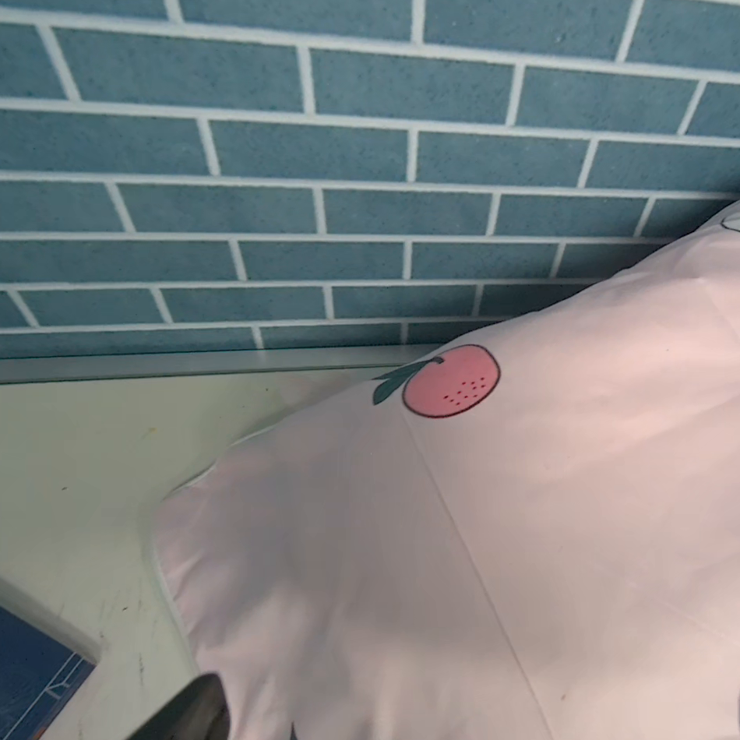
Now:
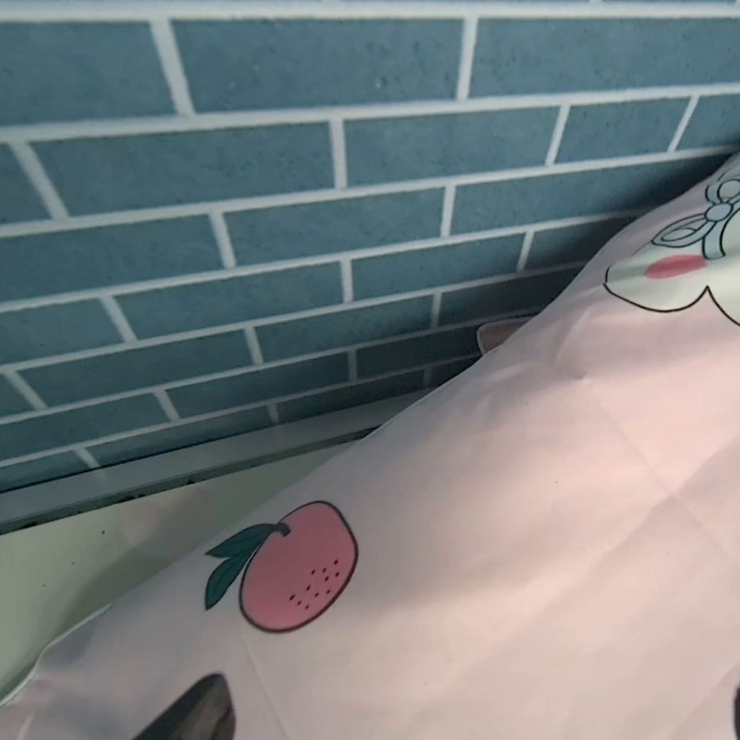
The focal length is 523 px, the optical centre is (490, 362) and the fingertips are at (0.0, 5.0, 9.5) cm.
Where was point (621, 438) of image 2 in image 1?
[727, 328]
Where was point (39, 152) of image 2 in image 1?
[313, 56]
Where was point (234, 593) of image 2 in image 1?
[397, 394]
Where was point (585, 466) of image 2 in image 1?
[694, 343]
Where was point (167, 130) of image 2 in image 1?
[400, 53]
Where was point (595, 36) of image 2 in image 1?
[738, 21]
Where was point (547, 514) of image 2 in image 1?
[657, 372]
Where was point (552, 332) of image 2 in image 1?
[671, 254]
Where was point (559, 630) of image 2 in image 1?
[660, 454]
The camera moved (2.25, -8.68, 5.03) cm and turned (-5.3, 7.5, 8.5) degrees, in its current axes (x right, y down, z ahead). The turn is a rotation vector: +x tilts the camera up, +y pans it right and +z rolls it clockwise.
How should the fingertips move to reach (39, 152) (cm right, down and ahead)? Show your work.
In image 1: (313, 56)
Lens distortion: small, but non-square pixels can throw off triangulation
Estimated depth ≈ 20.5 cm
Right of the camera ≈ -17.7 cm
Down from the camera ≈ -7.8 cm
From the fingertips = (right, down, depth) − fingertips = (-17.7, -7.8, 20.5) − (0.0, 5.0, 9.5) = (-17.7, -12.8, 11.0) cm
Between the fingers? no
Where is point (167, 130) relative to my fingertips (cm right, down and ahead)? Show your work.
In image 1: (400, 53)
Lens distortion: small, but non-square pixels can throw off triangulation
Estimated depth ≈ 21.7 cm
Right of the camera ≈ -13.4 cm
Down from the camera ≈ -9.0 cm
From the fingertips = (right, down, depth) − fingertips = (-13.4, -9.0, 21.7) − (0.0, 5.0, 9.5) = (-13.4, -14.0, 12.2) cm
Between the fingers? no
